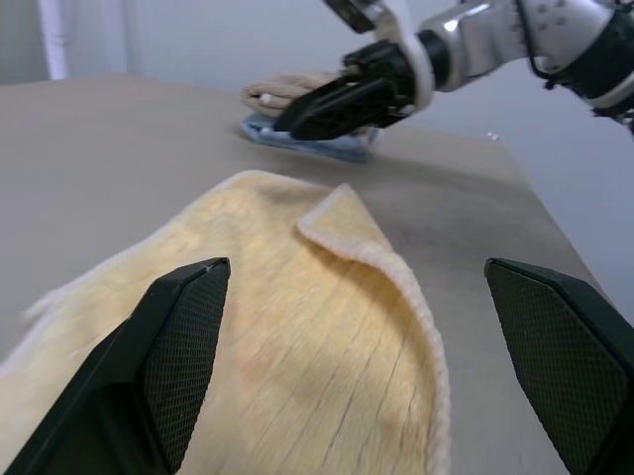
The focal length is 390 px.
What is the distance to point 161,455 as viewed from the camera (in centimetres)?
6.4

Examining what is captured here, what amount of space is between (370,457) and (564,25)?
326mm

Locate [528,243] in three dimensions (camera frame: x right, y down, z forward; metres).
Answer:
(0.192, 0.005, 0.350)

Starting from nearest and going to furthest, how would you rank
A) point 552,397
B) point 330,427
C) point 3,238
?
1. point 552,397
2. point 330,427
3. point 3,238

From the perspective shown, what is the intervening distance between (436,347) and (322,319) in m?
0.062

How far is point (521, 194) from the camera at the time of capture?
45.3 centimetres

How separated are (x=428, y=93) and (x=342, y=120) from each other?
71mm

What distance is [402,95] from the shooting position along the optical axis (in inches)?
11.92

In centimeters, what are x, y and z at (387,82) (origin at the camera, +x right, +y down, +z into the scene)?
(5.4, -11.9, 29.5)

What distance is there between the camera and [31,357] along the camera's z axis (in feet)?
0.564

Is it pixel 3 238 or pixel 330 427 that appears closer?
pixel 330 427

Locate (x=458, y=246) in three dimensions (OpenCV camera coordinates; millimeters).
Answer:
(119, 7, 327)

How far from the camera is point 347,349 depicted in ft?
0.647

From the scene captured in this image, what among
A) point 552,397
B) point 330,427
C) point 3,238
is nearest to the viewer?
point 552,397

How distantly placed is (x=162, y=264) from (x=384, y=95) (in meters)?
0.203

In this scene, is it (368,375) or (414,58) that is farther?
(414,58)

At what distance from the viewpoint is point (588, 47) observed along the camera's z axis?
0.292m

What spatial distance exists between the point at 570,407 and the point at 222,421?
124 millimetres

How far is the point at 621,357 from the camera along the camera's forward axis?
59 millimetres

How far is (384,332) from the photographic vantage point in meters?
0.213

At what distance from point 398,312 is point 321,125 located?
6.38 inches

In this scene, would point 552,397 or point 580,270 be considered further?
point 580,270

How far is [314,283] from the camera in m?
0.244
